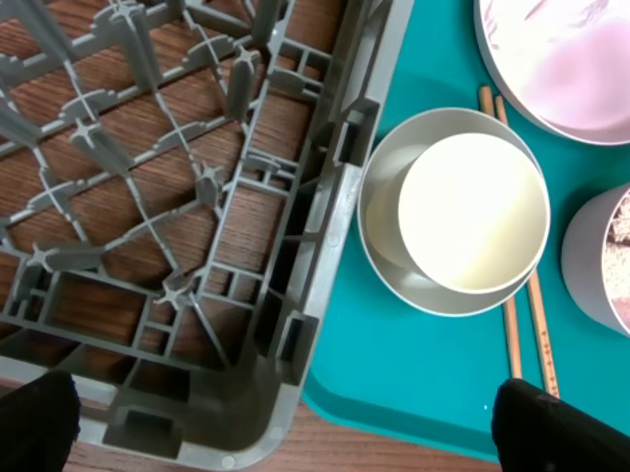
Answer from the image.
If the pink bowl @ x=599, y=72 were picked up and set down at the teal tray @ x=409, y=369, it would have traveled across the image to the left.
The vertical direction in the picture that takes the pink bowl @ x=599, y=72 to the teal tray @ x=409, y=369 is down.
